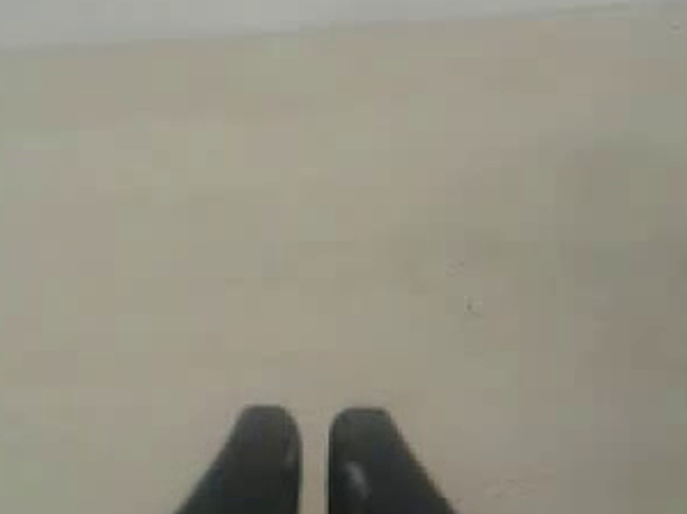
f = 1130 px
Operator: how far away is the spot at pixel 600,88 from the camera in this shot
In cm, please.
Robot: 58.4 centimeters.
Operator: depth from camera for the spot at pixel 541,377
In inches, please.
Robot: 15.7 inches.
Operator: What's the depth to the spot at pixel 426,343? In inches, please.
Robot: 16.6 inches.
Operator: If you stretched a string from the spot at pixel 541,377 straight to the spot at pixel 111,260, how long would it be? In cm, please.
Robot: 19.5 centimeters.
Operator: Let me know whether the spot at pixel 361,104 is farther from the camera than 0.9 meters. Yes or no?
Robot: No.
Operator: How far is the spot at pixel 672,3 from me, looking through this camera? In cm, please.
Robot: 66.6 centimeters.
